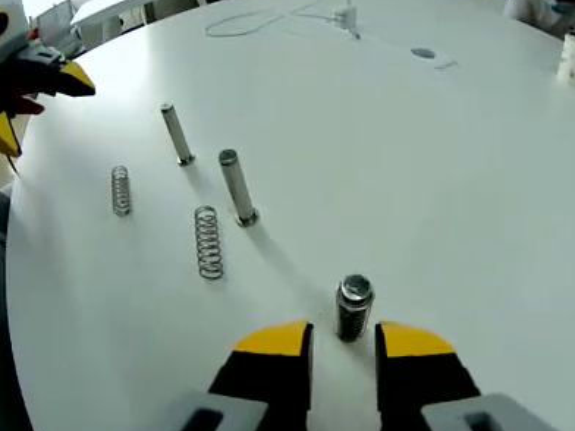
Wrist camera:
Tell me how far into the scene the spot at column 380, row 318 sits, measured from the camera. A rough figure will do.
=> I'd estimate 0.16 m.
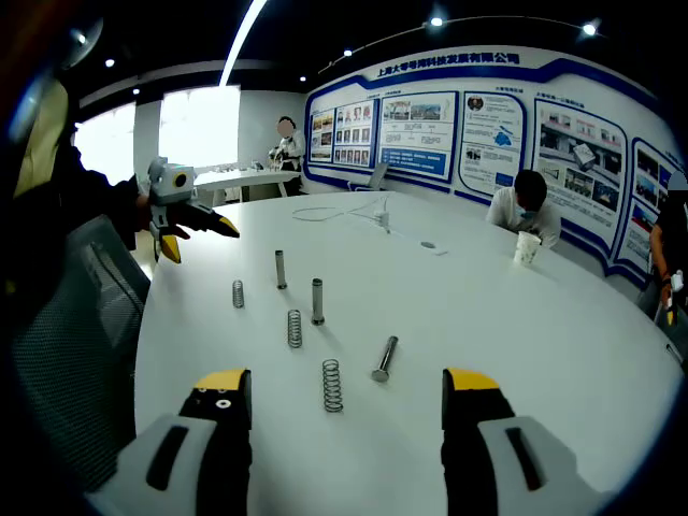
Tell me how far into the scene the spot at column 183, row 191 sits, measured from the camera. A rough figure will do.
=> I'd estimate 0.28 m.
